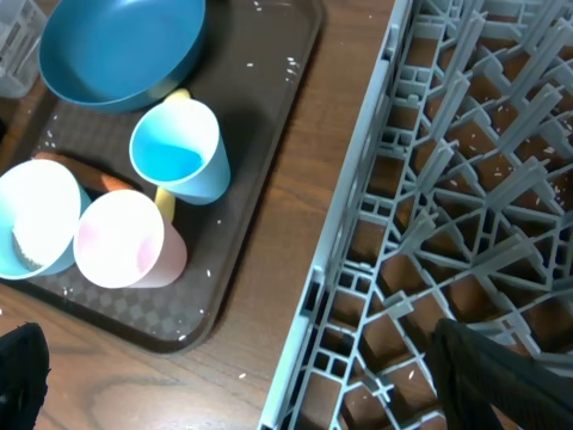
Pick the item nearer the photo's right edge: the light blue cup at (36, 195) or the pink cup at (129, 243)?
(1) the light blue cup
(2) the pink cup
(2) the pink cup
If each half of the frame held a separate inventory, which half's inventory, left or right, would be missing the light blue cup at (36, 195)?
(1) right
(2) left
(1) right
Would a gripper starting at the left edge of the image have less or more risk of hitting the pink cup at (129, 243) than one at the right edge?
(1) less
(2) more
(2) more
